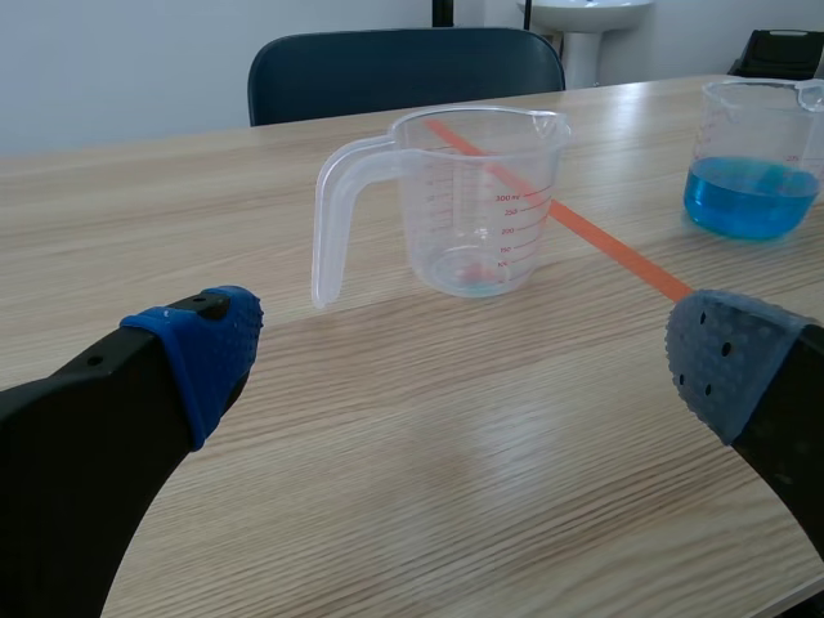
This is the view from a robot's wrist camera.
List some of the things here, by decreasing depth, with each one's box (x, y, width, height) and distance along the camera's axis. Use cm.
- black plastic object: [730, 31, 94, 49], 210.9 cm
- black plastic object: [248, 28, 317, 98], 64.5 cm
- blue liquid: [684, 157, 136, 82], 32.6 cm
- clear plastic measuring cup: [685, 80, 139, 159], 31.5 cm
- orange tape strip: [425, 120, 268, 183], 30.3 cm
- clear plastic measuring cup: [313, 106, 257, 202], 23.5 cm
- black plastic object: [667, 291, 157, 268], 8.2 cm
- black plastic object: [0, 294, 230, 324], 6.6 cm

